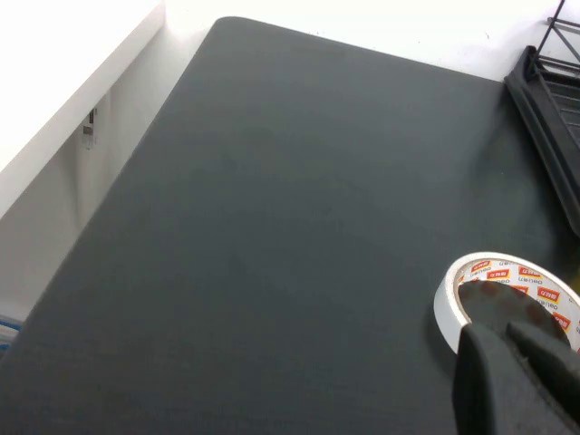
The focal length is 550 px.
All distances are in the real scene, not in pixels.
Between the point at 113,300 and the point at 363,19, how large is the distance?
1.544ft

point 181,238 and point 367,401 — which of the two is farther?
point 181,238

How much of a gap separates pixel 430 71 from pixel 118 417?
52.7cm

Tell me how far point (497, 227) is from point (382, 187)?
9.2 cm

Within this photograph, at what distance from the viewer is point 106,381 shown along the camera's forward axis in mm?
259

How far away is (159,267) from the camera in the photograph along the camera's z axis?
32.0 centimetres

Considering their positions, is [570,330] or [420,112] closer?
[570,330]

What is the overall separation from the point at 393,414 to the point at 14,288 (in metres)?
0.621

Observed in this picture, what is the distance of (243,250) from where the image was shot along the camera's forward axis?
0.345 metres

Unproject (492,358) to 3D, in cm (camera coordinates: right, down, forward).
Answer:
(3.5, 2.3, 9.3)

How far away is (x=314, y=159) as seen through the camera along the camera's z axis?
445mm

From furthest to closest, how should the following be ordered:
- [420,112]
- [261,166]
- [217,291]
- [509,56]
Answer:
1. [509,56]
2. [420,112]
3. [261,166]
4. [217,291]

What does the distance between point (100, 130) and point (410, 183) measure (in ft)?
1.254

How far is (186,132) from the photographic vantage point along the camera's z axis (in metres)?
0.435

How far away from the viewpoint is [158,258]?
0.325 meters

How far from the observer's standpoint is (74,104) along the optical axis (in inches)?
19.26

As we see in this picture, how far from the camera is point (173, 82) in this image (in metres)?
0.697

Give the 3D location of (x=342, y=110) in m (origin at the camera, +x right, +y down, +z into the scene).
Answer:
(0.053, -0.110, 0.520)

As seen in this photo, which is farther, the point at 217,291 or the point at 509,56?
the point at 509,56

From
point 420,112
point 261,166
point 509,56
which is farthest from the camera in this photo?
point 509,56

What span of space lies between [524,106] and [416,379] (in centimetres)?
40.5

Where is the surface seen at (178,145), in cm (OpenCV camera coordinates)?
(-8.3, -6.1, 41.8)

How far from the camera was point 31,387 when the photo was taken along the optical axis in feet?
0.820
